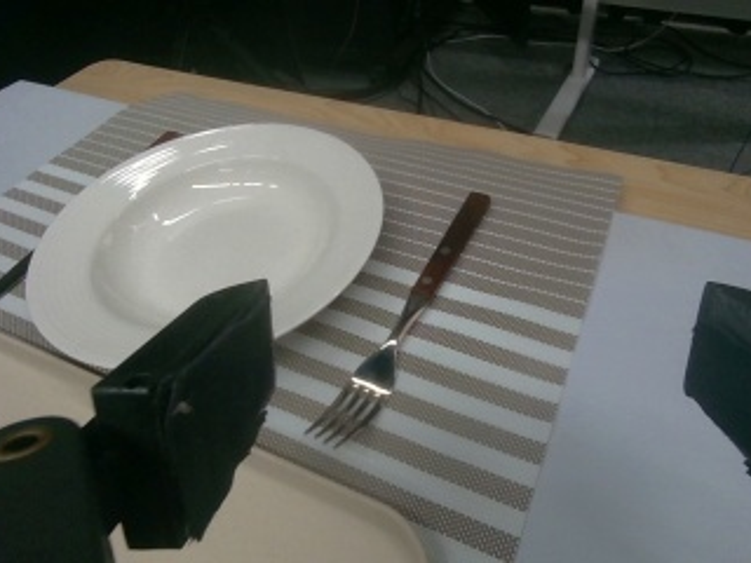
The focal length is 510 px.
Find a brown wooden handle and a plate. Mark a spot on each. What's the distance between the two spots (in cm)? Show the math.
Brown wooden handle: at (475, 205), depth: about 35.1 cm
Plate: at (245, 205), depth: about 36.3 cm
Gap in the image plane: about 16.3 cm
Depth gap = 36.3 - 35.1 = 1.2 cm
Total distance = sqrt(gap in the image plane^2 + depth gap^2) = sqrt(16.3^2 + 1.2^2) = 16.3 cm
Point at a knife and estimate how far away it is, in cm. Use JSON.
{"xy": [10, 280], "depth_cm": 33.8}
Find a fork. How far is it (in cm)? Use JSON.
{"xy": [350, 411], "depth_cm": 26.3}
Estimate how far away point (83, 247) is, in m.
0.32
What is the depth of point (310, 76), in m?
1.58
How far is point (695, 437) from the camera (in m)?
0.24
